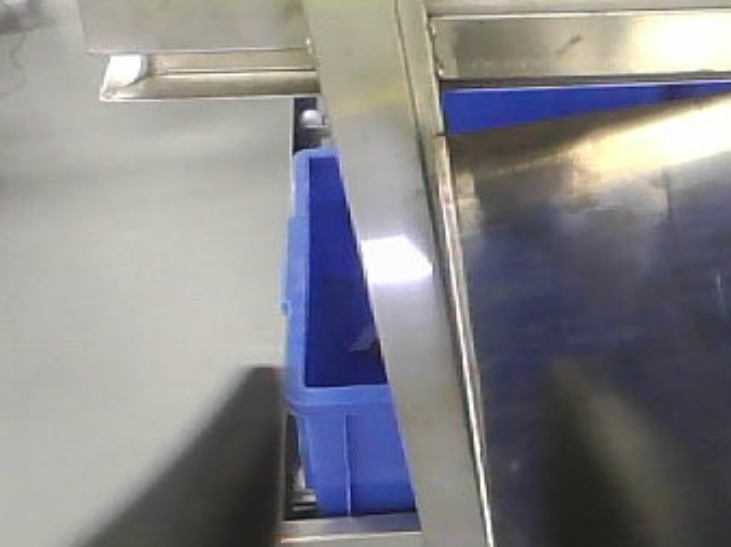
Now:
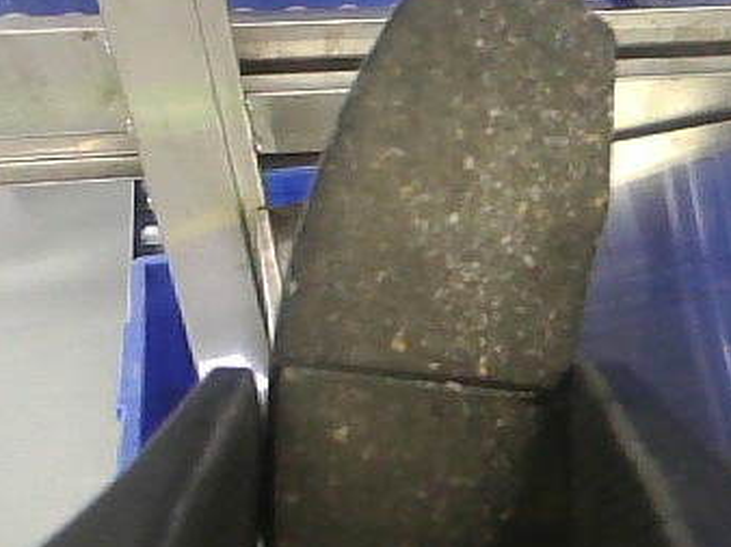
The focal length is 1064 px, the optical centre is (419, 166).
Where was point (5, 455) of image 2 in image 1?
[172, 318]
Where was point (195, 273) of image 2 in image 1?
[371, 197]
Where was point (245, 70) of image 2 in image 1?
out of view
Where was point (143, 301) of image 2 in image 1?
[307, 195]
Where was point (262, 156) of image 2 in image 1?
[443, 81]
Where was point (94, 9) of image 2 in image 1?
out of view
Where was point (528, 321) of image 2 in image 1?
moved
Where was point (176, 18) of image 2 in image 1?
out of view
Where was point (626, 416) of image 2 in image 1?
on the gripper
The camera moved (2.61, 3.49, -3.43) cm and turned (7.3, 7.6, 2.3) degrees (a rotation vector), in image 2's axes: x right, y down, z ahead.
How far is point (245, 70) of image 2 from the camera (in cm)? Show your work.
Same point in image 1: out of view, so can't triangulate
Depth ≈ 64.6 cm
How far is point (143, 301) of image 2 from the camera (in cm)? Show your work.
Same point in image 1: (307, 195)
Lens distortion: small
Corrected for the turn = (307, 195) rotated by (-7.3, -7.6, -2.3) degrees = (163, 342)
Shift in y = 342 - 301 = 41 px
Pixels from centre = 342 - 166 = 176 px
Depth = (focal length * move down - pixels from centre * move ahead) / shift = (1064 * 3.49 - 176 * (-3.43)) / 41 = (3713.36 - (-603.68)) / 41 = 4317.04 / 41 = 105.3 cm
